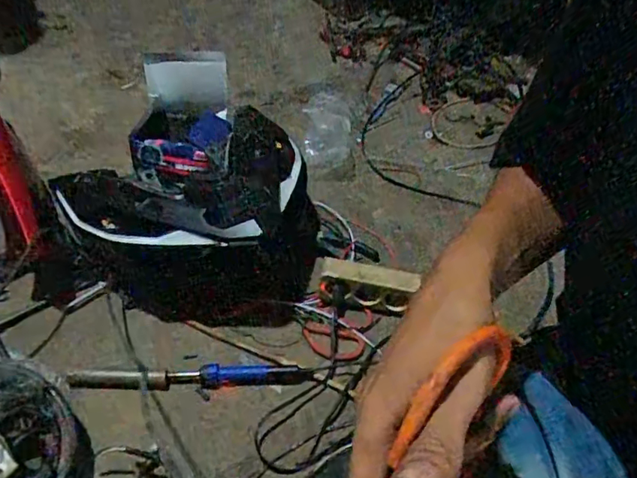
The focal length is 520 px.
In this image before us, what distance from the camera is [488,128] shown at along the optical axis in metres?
1.09

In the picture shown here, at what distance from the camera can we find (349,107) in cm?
110.3

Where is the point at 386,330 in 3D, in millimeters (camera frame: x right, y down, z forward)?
(102, 137, 779)

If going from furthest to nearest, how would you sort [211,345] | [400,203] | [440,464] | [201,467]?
[400,203] → [211,345] → [201,467] → [440,464]

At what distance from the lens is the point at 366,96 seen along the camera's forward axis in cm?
113.4

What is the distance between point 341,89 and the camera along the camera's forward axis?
113.0 centimetres

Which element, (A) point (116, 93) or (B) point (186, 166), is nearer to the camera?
(B) point (186, 166)

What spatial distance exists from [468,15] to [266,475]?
3.591 feet

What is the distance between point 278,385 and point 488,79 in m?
0.85

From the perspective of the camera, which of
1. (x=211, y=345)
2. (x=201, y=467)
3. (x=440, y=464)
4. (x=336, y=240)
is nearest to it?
(x=440, y=464)

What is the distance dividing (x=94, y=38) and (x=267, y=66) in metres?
0.38

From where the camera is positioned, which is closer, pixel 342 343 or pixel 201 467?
pixel 201 467

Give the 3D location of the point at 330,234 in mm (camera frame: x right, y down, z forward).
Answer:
(20, -8, 876)

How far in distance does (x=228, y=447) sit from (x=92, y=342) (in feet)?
0.83

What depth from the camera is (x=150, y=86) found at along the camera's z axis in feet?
3.19

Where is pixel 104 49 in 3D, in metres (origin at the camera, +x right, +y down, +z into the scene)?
(-0.461, -0.408, 1.115)

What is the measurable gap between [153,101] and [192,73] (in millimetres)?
96

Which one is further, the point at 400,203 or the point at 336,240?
the point at 400,203

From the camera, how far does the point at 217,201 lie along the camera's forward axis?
0.79m

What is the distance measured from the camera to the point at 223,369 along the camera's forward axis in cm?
71.0

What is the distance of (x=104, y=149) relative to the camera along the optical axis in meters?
1.10

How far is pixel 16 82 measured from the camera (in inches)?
43.61

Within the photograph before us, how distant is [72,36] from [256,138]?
1.679 feet
